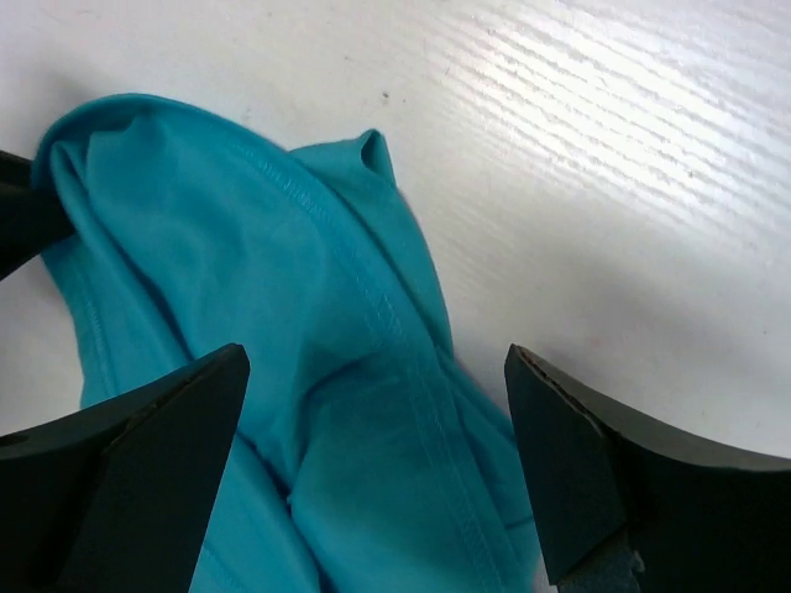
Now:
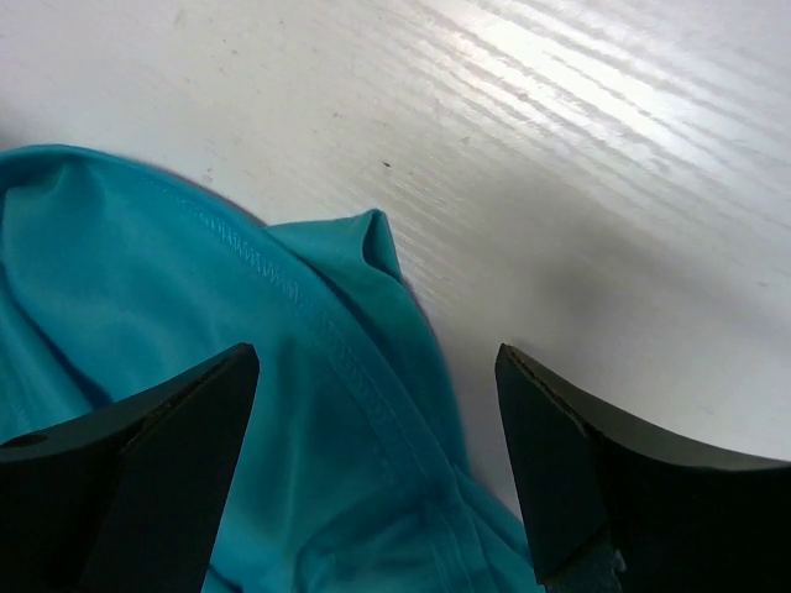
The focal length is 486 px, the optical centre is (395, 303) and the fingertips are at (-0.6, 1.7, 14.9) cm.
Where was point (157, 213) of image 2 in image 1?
[205, 145]
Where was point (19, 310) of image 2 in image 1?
[96, 220]
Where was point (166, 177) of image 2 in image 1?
[213, 115]
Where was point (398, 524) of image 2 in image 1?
[384, 383]
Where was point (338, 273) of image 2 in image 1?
[343, 183]
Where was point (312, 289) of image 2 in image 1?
[322, 197]
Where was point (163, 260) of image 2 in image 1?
[208, 181]
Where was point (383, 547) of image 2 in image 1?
[371, 400]
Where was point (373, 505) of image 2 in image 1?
[364, 366]
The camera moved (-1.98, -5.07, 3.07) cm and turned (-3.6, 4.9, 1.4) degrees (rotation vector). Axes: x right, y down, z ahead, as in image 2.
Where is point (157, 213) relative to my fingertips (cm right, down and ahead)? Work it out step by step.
Match in image 1: (205, 145)
Lens distortion: small
Without the rotation = (205, 145) rotated by (3.6, -4.9, -1.4) degrees = (146, 109)
Parallax in y = 109 − 213 = -104 px
Pixels from centre = 109 − 303 = -194 px
Depth = (focal length × move down − pixels from centre × move ahead) ÷ parallax = (486 × (-5.07) − (-194) × 3.07) ÷ (-104) = (-2464.02 − (-595.58)) ÷ (-104) = -1868.44 ÷ (-104) = 18.0 cm
Right of the camera ≈ -8.9 cm
Down from the camera ≈ -3.4 cm
Offset = (right, down, depth) − fingertips = (-8.9, -3.4, 18.0) − (-0.6, 1.7, 14.9) = (-8.3, -5.1, 3.1) cm
Is that point where the fingertips would close? no
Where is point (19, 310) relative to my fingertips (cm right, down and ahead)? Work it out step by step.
Match in image 1: (96, 220)
Lens distortion: small
Without the rotation = (96, 220) rotated by (3.6, -4.9, -1.4) degrees = (28, 191)
Parallax in y = 191 − 310 = -119 px
Pixels from centre = 191 − 303 = -112 px
Depth = (focal length × move down − pixels from centre × move ahead) ÷ parallax = (486 × (-5.07) − (-112) × 3.07) ÷ (-119) = (-2464.02 − (-343.84)) ÷ (-119) = -2120.18 ÷ (-119) = 17.8 cm
Right of the camera ≈ -14.0 cm
Down from the camera ≈ 0.3 cm
Offset = (right, down, depth) − fingertips = (-14.0, 0.3, 17.8) − (-0.6, 1.7, 14.9) = (-13.4, -1.4, 2.9) cm
Is that point where the fingertips would close? no
